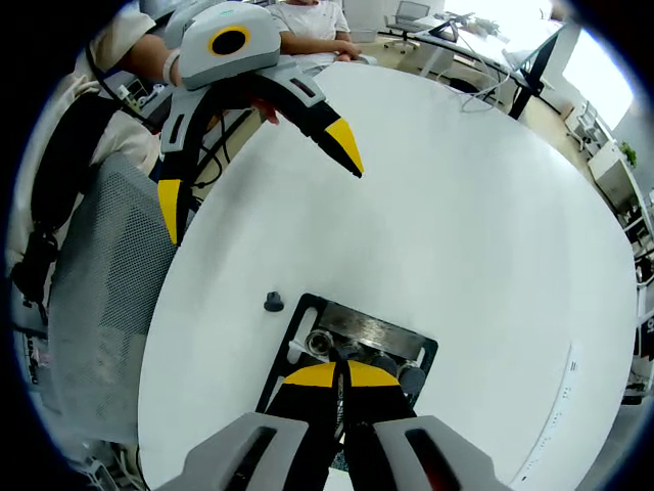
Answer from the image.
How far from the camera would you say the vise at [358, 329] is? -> 15.0 cm.
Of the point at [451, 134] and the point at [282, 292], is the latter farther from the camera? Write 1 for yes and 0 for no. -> 0
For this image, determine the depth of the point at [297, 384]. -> 7.9 cm.
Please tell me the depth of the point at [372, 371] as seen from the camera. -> 9.4 cm.
